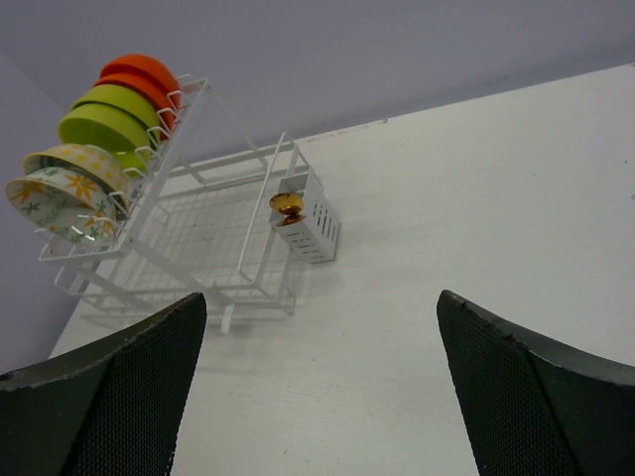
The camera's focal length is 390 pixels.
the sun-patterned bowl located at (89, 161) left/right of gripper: left
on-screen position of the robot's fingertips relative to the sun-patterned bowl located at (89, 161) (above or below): below
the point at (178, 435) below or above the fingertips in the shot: below
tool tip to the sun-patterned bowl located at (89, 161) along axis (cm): 26
